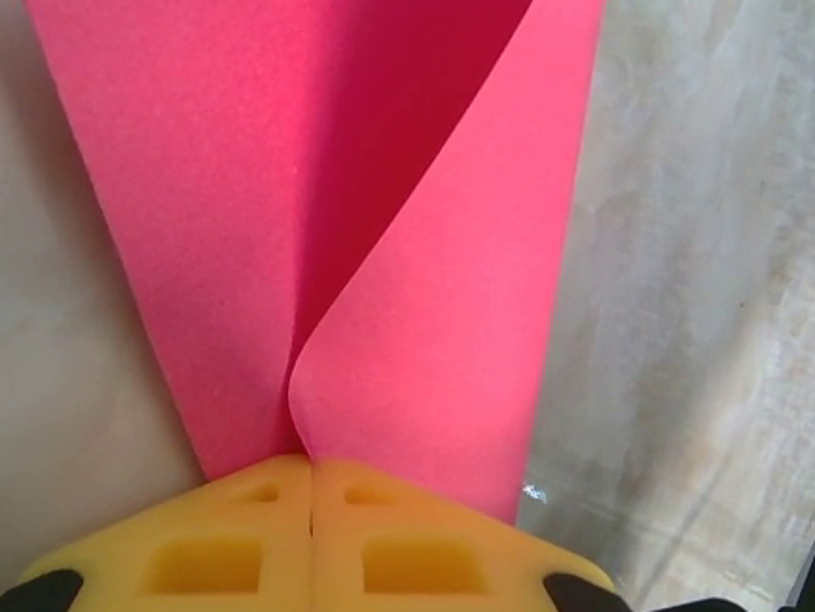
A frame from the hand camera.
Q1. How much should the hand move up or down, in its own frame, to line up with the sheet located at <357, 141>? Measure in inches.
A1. Up 1.7 in.

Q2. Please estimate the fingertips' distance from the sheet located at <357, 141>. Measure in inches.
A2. 1.8 in.

